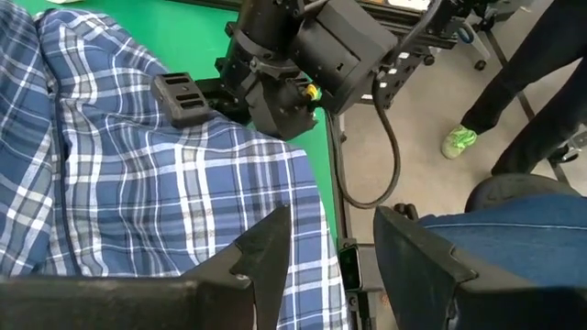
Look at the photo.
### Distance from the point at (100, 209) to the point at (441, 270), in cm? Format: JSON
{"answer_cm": 27.3}

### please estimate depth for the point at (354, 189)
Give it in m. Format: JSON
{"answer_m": 1.330}

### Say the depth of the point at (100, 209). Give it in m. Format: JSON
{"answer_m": 0.250}

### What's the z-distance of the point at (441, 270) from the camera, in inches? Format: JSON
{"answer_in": 2.4}

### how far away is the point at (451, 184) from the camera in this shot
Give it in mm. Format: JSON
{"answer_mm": 1467}

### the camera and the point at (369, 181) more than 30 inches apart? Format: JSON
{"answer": true}

